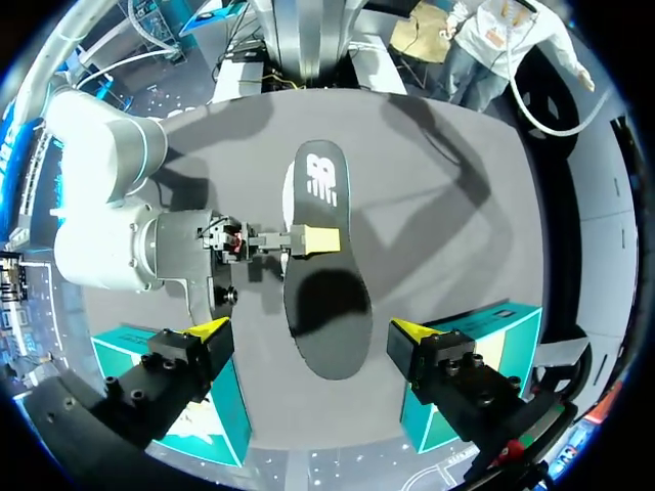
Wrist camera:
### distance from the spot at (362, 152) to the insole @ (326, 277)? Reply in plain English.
A straight line from the spot at (362, 152) to the insole @ (326, 277) would be 14.0in long.

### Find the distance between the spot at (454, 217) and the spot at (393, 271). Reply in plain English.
distance from the spot at (454, 217) to the spot at (393, 271) is roughly 8.5in

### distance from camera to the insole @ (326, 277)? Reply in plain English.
The insole @ (326, 277) lies at roughly 8.3in from the camera.

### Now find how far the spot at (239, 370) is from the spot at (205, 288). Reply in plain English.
The spot at (205, 288) and the spot at (239, 370) are 14.3in apart.

